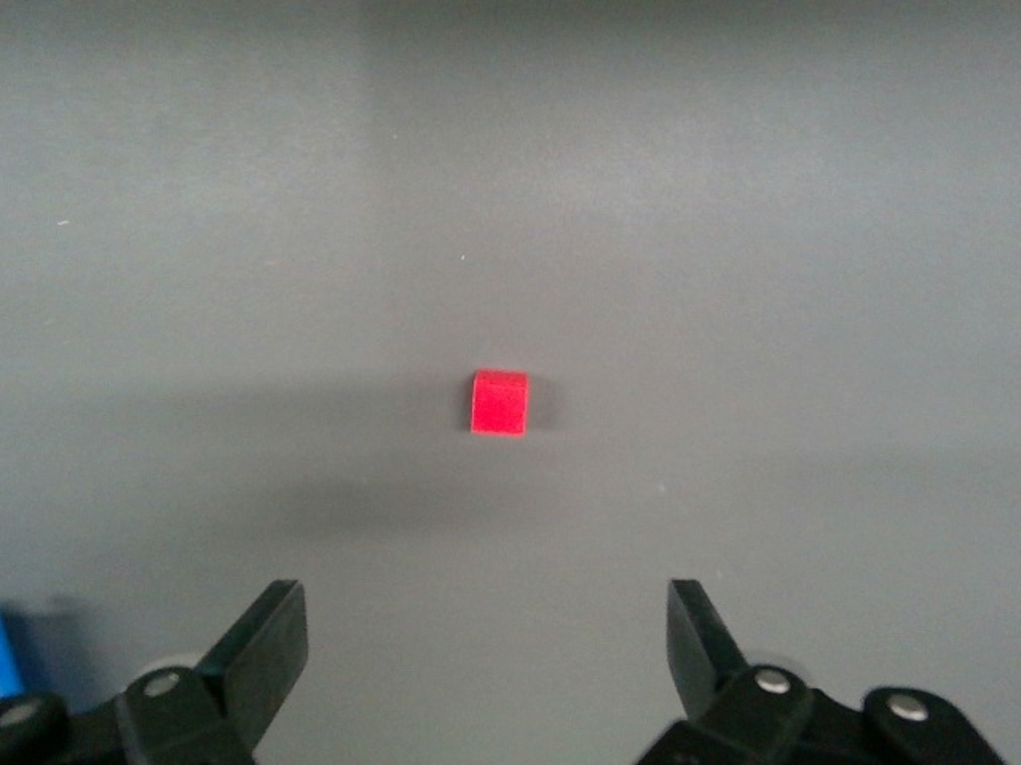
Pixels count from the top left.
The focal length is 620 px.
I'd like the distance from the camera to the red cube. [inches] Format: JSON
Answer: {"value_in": 17}
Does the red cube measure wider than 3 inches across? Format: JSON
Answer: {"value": false}
